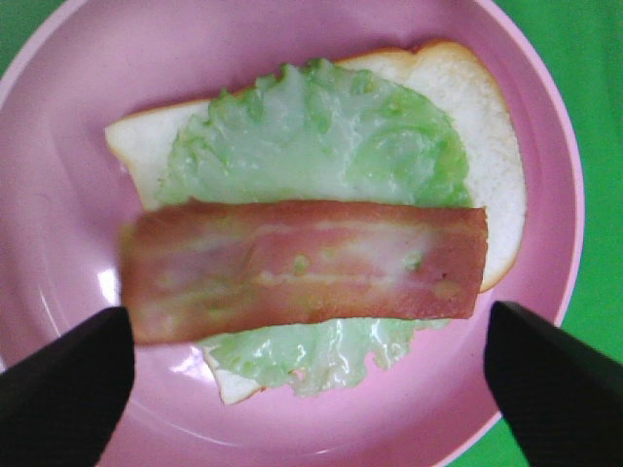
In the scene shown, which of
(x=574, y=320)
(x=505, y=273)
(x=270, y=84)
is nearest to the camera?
(x=270, y=84)

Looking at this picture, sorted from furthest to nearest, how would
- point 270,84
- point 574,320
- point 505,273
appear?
point 574,320 > point 505,273 > point 270,84

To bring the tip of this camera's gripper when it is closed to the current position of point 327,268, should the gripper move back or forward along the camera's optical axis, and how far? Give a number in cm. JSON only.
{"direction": "forward", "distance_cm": 4.4}

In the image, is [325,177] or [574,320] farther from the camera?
[574,320]

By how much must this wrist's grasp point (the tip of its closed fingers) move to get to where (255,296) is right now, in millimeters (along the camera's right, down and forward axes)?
(-18, -4, 40)

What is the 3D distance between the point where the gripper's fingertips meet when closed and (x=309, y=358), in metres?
0.057

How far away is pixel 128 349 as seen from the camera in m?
0.117

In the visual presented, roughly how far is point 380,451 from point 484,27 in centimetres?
16.7

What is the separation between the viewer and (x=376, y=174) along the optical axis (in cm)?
16.3

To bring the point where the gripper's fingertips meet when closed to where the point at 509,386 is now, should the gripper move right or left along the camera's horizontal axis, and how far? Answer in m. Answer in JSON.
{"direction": "right", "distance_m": 0.046}

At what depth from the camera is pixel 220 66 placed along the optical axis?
171 mm

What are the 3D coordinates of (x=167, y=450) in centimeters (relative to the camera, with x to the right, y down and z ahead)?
(-5.4, 9.1, 18.4)

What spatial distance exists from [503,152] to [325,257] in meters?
0.074

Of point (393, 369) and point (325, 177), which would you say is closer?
point (325, 177)

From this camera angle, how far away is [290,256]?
0.161m

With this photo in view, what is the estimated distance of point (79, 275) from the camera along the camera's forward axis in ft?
0.579

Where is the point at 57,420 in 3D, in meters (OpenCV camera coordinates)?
(-0.045, 0.037, 0.087)

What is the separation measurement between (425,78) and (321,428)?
146 mm

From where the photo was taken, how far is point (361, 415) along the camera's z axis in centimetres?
20.5

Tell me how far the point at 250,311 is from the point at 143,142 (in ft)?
0.213

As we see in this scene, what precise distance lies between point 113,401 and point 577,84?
0.204 meters

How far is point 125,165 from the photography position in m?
0.155

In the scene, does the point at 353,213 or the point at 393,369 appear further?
the point at 393,369

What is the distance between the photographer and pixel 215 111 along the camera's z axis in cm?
15.1

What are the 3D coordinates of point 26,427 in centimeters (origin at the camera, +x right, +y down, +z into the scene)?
(-4.5, 3.4, 7.7)

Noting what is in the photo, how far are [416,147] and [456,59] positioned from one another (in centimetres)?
3.3

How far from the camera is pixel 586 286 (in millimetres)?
226
